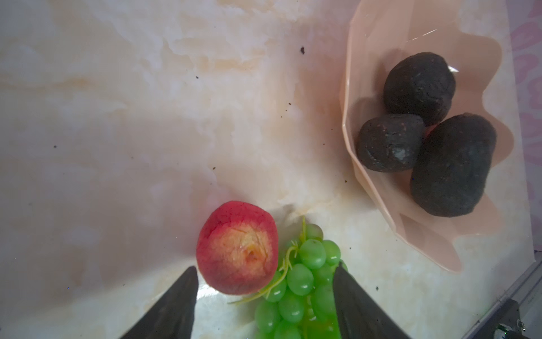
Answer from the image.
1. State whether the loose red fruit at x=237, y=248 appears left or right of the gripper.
Left.
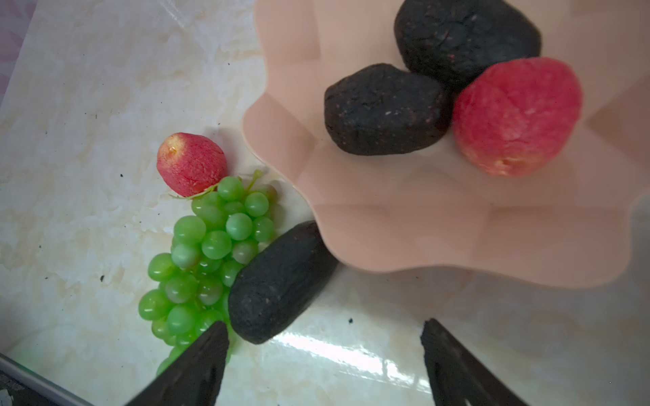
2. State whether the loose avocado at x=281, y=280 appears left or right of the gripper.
Left.
